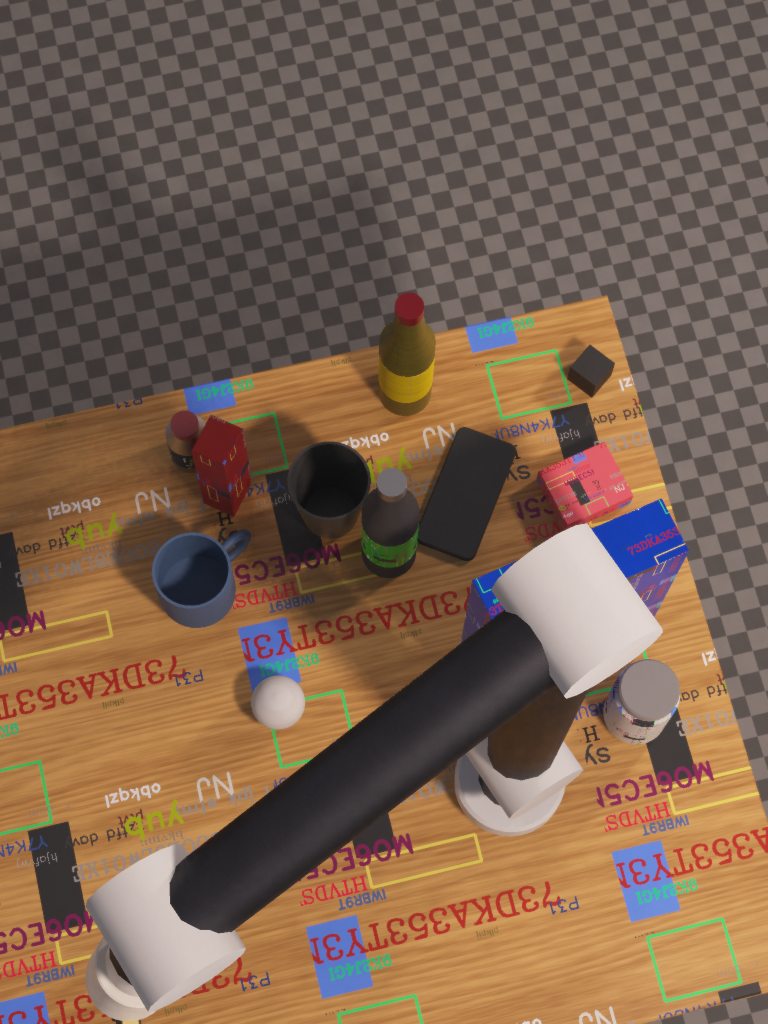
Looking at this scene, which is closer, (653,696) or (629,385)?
(653,696)

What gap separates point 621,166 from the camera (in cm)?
314.9

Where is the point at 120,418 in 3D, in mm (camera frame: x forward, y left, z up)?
(2207, 295, 105)

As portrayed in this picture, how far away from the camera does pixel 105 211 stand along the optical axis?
311.5 cm

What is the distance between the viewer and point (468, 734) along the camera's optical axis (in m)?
1.451

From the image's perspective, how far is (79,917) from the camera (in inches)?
80.04

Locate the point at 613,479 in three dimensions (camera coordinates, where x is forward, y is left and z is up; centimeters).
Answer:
(216.0, -25.1, 3.6)

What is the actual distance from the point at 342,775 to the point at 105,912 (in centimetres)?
21.8

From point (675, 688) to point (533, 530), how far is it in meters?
0.271

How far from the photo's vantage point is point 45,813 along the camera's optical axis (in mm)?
2067

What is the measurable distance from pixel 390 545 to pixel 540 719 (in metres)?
0.432

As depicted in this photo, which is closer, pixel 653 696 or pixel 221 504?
pixel 653 696

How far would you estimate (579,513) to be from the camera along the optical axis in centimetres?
214.7

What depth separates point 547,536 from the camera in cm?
216.9

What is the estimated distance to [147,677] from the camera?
6.935ft

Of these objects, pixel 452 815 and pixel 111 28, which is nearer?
pixel 452 815

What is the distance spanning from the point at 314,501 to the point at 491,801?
0.387m
